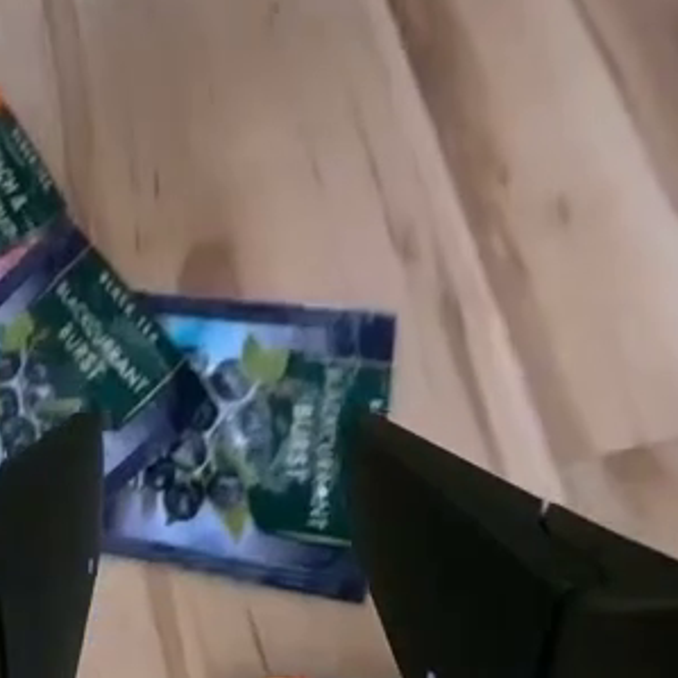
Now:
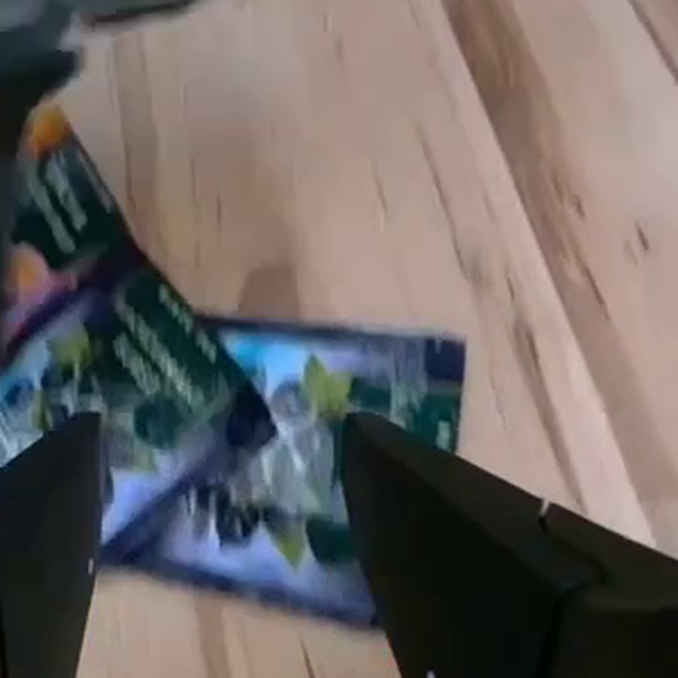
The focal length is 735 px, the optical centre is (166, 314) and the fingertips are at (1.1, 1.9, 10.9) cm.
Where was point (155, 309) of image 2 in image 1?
[96, 292]
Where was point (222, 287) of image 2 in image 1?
[162, 267]
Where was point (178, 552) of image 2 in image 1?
[127, 527]
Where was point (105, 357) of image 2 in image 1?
[49, 341]
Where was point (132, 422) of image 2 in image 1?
[79, 406]
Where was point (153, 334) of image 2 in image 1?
[94, 317]
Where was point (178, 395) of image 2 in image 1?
[119, 377]
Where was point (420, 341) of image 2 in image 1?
[353, 316]
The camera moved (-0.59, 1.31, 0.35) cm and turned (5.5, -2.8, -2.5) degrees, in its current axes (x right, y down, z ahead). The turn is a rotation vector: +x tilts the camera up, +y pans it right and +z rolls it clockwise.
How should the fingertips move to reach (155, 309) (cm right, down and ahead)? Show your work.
Same point in image 1: (96, 292)
Lens distortion: small
Corrected for the turn = (96, 292) rotated by (-5.5, 2.8, 2.5) degrees = (132, 360)
Disparity in y = 360 - 309 = 51 px
Pixels from centre = 360 - 314 = 46 px
Depth = (focal length * move down - pixels from centre * move ahead) / disparity = (735 * 1.31 - 46 * 0.35) / 51 = (962.85 - 16.1) / 51 = 946.75 / 51 = 18.6 cm
Right of the camera = (x - centre x) * depth / focal length = (155 - 166) * 18.6 / 735 = -0.3 cm
Down from the camera = (y - centre y) * depth / focal length = (309 - 314) * 18.6 / 735 = -0.1 cm
Offset = (right, down, depth) - fingertips = (-0.3, -0.1, 18.6) - (1.1, 1.9, 10.9) = (-1.4, -2.0, 7.7) cm
If I closed now, would that point be between the fingertips? no
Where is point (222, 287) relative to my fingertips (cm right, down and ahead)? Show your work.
Same point in image 1: (162, 267)
Lens distortion: small
Corrected for the turn = (162, 267) rotated by (-5.5, 2.8, 2.5) degrees = (198, 338)
Disparity in y = 338 - 287 = 51 px
Pixels from centre = 338 - 314 = 24 px
Depth = (focal length * move down - pixels from centre * move ahead) / disparity = (735 * 1.31 - 24 * 0.35) / 51 = (962.85 - 8.4) / 51 = 954.45 / 51 = 18.7 cm
Right of the camera = (x - centre x) * depth / focal length = (222 - 166) * 18.7 / 735 = 1.4 cm
Down from the camera = (y - centre y) * depth / focal length = (287 - 314) * 18.7 / 735 = -0.7 cm
Offset = (right, down, depth) - fingertips = (1.4, -0.7, 18.7) - (1.1, 1.9, 10.9) = (0.3, -2.6, 7.8) cm
If I closed now, would that point be between the fingertips? no
